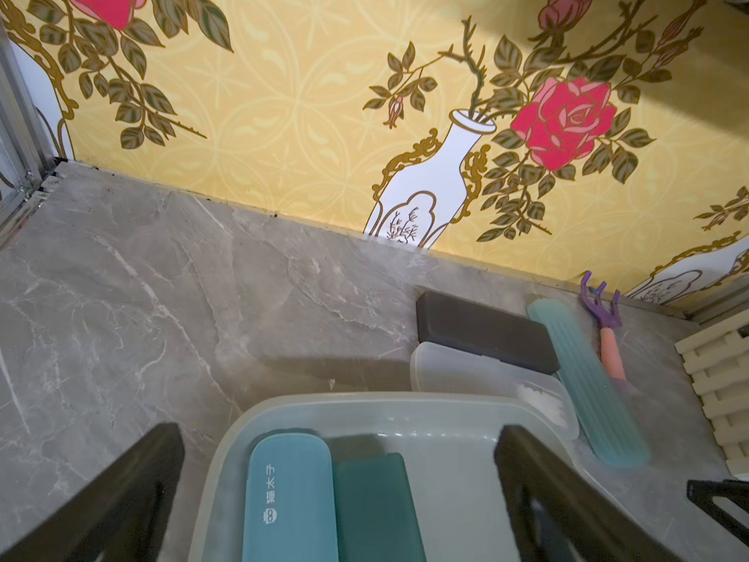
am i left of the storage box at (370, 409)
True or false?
True
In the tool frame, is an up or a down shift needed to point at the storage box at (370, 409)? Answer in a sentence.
For pointing at the storage box at (370, 409), the required vertical shift in the gripper frame is down.
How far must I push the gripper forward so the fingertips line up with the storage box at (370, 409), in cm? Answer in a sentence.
The along-axis distance from the fingertips to the storage box at (370, 409) works out to 16 cm.
